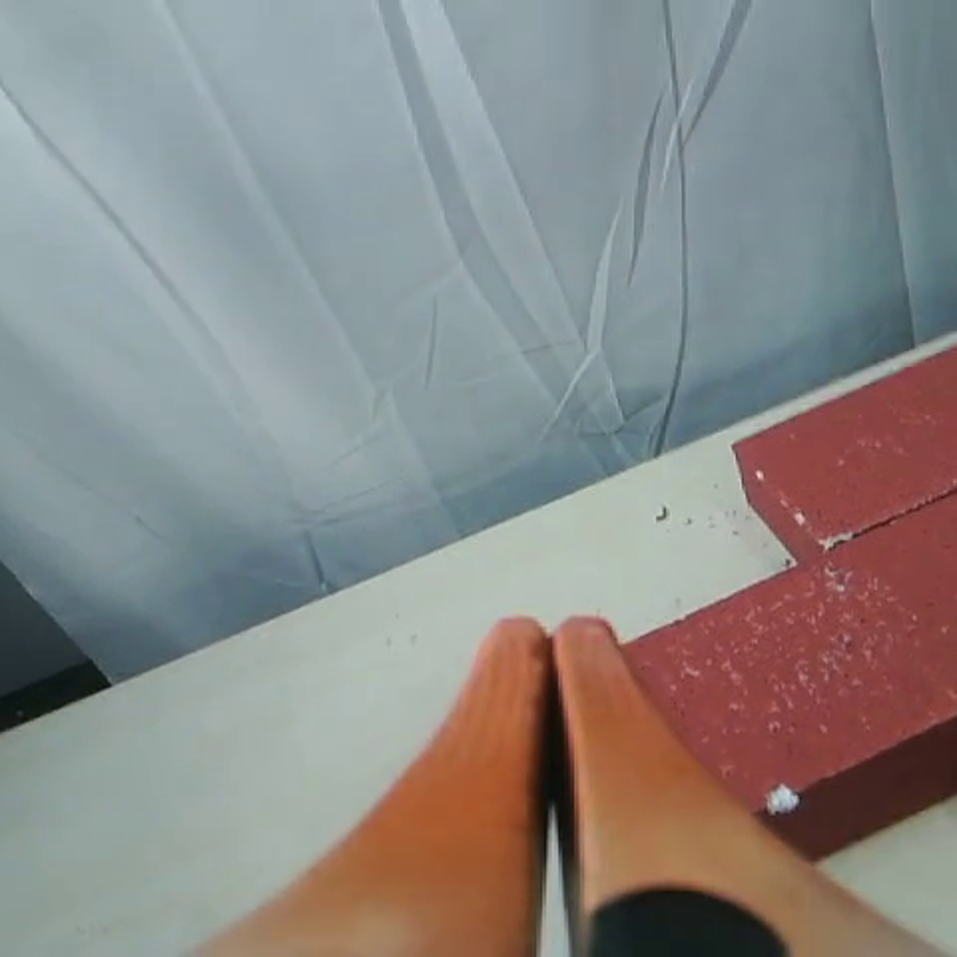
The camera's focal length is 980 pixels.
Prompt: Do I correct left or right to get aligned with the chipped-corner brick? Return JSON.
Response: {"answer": "right"}

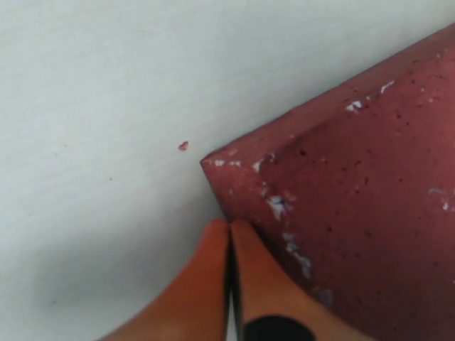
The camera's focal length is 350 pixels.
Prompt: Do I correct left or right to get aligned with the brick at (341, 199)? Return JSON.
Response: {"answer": "right"}

